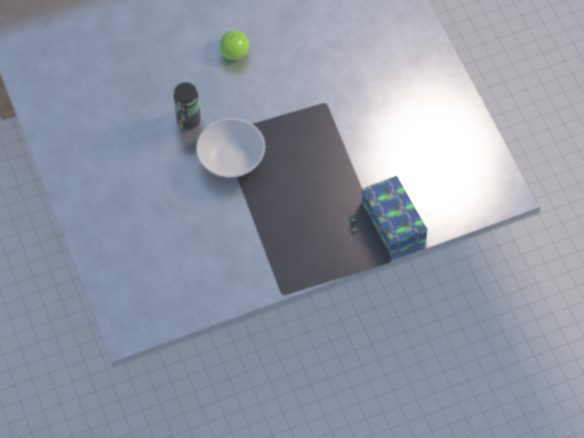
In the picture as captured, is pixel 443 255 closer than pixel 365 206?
No

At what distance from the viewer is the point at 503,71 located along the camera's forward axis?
5.74 meters

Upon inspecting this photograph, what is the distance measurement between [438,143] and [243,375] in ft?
2.98

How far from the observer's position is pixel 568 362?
5.25m

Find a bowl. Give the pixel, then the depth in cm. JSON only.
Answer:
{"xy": [230, 147], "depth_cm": 486.5}

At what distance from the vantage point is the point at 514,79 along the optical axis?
5.73m

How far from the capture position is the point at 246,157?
4.85 metres

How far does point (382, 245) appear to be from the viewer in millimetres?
4717

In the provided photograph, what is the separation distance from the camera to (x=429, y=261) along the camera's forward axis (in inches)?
213.42

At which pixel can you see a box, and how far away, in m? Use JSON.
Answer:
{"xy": [394, 214], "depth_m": 4.685}

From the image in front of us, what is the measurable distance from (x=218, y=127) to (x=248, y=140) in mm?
85

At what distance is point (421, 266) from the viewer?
213.09 inches

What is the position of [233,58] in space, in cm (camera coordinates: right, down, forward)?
(-15.7, -42.7, 497.5)

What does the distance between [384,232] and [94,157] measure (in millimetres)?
794

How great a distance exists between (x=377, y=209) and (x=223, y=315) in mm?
471

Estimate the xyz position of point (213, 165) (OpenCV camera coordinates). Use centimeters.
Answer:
(-20.2, -13.8, 483.1)

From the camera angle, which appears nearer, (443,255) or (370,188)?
(370,188)

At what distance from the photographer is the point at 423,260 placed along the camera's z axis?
5.42 m

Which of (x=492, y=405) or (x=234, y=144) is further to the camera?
(x=492, y=405)
